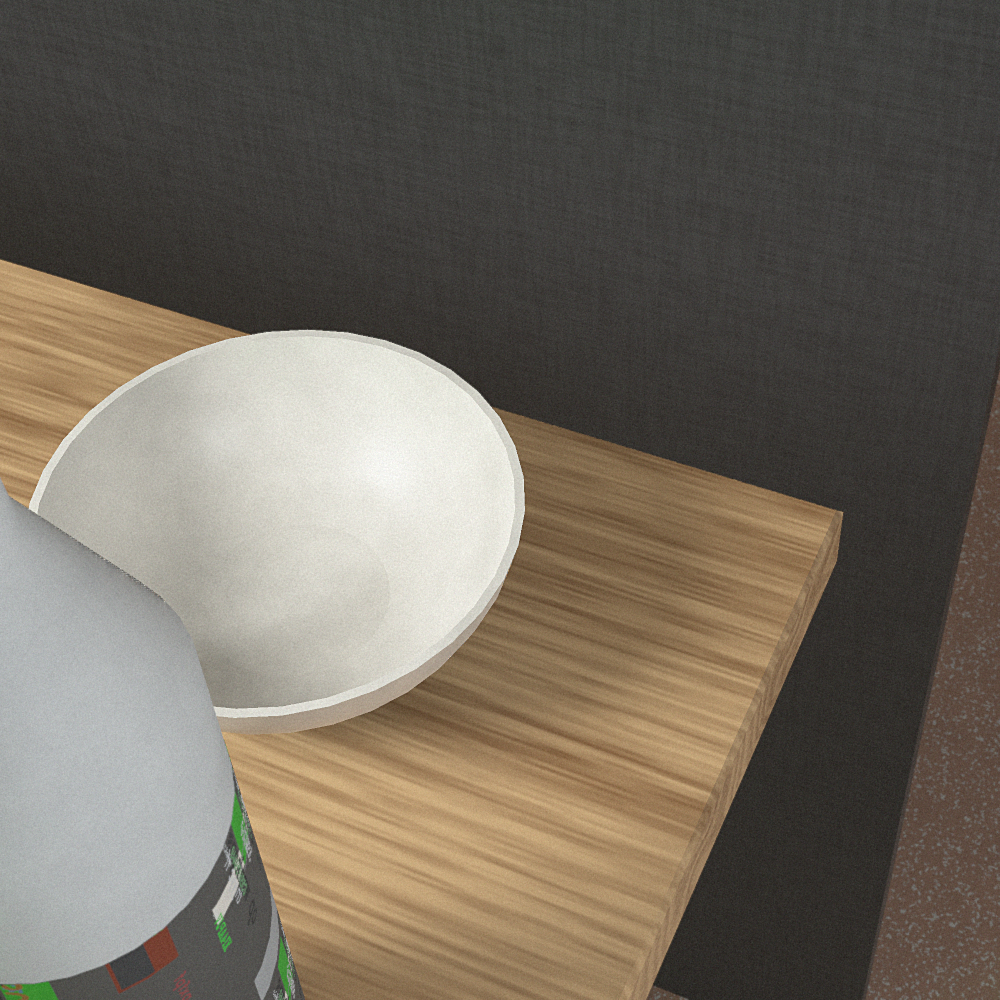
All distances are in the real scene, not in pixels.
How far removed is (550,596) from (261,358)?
12.4 centimetres

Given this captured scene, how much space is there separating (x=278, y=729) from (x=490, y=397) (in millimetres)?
529

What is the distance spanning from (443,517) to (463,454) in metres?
0.022

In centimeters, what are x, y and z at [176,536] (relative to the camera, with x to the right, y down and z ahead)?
(-10.6, 1.2, 60.9)

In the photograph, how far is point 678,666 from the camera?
1.888 ft

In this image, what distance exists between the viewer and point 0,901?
13.02 inches

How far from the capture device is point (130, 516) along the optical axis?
602mm

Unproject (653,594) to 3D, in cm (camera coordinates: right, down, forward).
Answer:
(4.9, 3.0, 59.4)

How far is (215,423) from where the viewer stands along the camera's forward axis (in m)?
0.617

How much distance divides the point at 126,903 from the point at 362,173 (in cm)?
64.8

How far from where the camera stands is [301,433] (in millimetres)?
622

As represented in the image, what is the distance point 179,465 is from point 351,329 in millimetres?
441

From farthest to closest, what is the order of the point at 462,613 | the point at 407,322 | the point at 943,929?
the point at 943,929 → the point at 407,322 → the point at 462,613

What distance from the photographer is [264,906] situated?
0.409 meters

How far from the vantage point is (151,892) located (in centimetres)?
35.1

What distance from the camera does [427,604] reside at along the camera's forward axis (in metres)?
0.588

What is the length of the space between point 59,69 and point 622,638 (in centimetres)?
56.2

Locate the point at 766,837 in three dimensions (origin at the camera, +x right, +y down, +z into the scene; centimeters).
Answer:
(18.1, 22.9, 125.6)

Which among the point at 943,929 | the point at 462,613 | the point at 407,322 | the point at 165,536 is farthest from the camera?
the point at 943,929

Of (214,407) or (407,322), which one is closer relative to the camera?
(214,407)

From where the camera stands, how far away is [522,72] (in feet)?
2.793

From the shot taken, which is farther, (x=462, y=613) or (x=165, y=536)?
(x=165, y=536)
